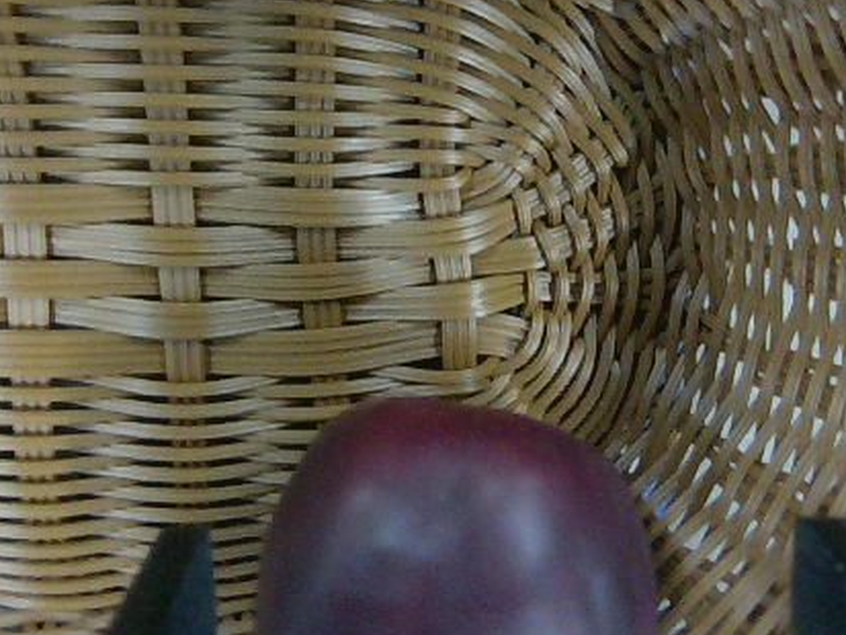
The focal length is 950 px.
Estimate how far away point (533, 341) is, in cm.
23.2
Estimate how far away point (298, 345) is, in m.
0.221
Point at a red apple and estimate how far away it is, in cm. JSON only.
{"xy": [455, 547], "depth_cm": 17.3}
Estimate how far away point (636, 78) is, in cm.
22.3
